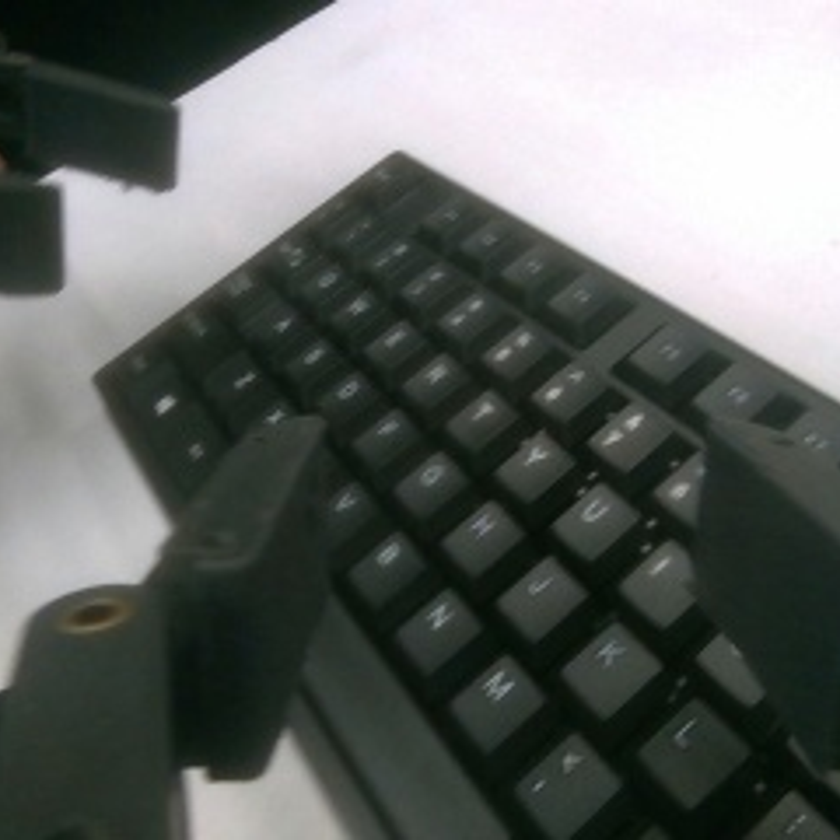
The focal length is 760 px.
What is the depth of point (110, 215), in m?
0.328
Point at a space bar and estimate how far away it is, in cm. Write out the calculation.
Pixel: (432, 806)
Edge pixels: (354, 769), (424, 717)
Size in the image = √((424 - 354)² + (769 - 717)²) = 87 px
Actual size ≈ 1.6 cm
Distance from the camera = focal length × actual size / size in the image = 760 × 1.6 / 87 = 14.0 cm
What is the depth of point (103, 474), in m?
0.232
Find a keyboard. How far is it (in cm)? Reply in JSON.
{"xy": [533, 705], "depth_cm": 13.6}
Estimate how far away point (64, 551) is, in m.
0.217
